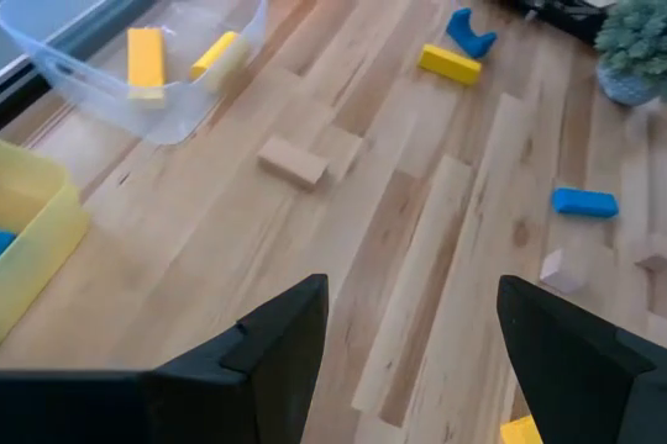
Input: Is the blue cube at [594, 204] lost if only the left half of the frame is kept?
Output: yes
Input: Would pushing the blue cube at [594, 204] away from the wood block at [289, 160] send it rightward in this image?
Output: yes
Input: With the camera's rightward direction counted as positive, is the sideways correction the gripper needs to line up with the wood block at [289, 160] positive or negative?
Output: negative
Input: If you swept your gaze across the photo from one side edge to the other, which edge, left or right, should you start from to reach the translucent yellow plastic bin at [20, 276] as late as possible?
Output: right
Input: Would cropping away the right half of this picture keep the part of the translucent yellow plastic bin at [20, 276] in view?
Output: yes
